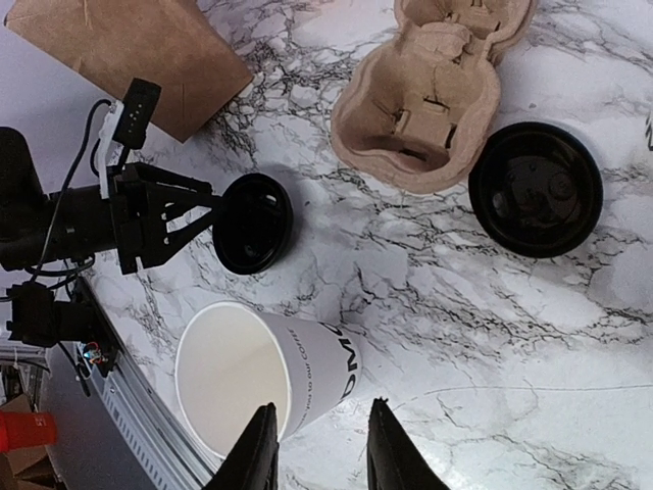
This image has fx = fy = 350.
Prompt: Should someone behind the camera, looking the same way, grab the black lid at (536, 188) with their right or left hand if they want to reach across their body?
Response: Left

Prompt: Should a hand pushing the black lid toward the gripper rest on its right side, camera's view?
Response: Yes

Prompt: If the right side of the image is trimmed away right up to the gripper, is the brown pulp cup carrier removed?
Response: Yes

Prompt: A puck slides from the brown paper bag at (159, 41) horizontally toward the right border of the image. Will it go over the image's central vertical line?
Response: Yes

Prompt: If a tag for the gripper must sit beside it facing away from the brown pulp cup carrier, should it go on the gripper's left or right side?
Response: Left

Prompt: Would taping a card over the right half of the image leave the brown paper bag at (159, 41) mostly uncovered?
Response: Yes

